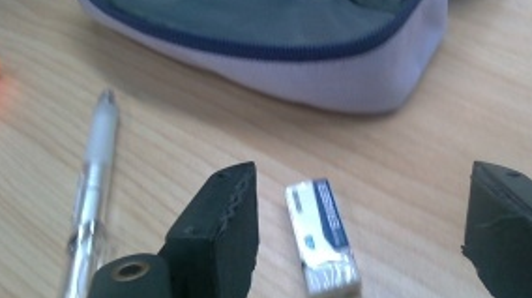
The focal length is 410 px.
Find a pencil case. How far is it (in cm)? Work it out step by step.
Pixel: (270, 25)
Endpoints: (113, 29), (444, 29)
Size in the image = 444 - 113 = 331 px
Actual size ≈ 16.8 cm
Depth = focal length * actual size / size in the image = 410 * 16.8 / 331 = 20.8 cm
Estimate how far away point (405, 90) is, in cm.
18.5
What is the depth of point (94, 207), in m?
0.16
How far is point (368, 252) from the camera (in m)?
0.15
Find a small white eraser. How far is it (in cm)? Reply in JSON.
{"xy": [323, 240], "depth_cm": 14.1}
